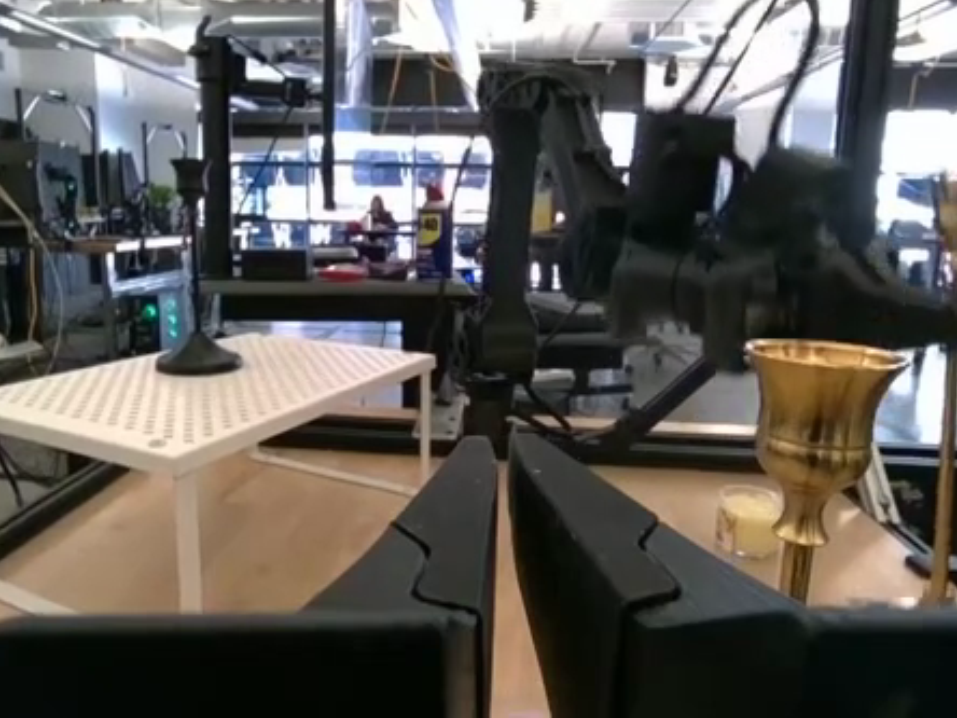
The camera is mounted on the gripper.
The shiny brass candle stick holder at <822, 380>: left or right of the hand? Reply in plain English. The lateral correction needed for the shiny brass candle stick holder at <822, 380> is to the right.
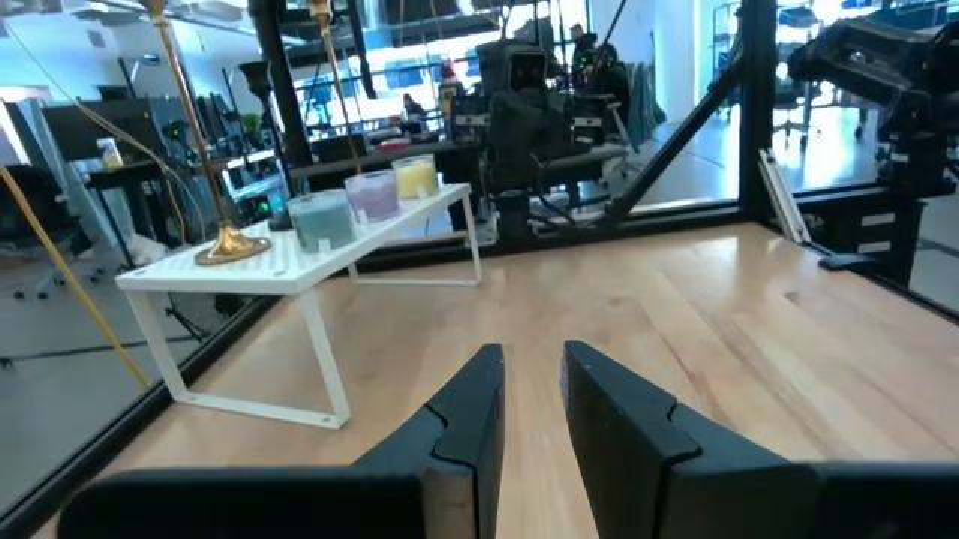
The shiny brass candle stick holder at <234, 247>: left or right of the hand? Reply in plain English. The lateral correction needed for the shiny brass candle stick holder at <234, 247> is to the left.
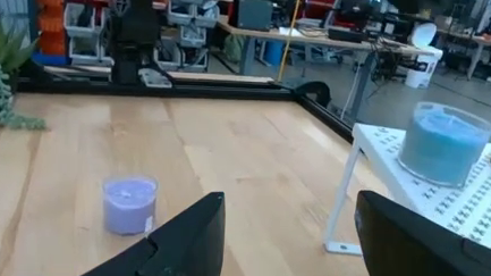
The low round lilac holder at <130, 193>: left or right of the hand? Reply in plain English. The lateral correction needed for the low round lilac holder at <130, 193> is to the left.
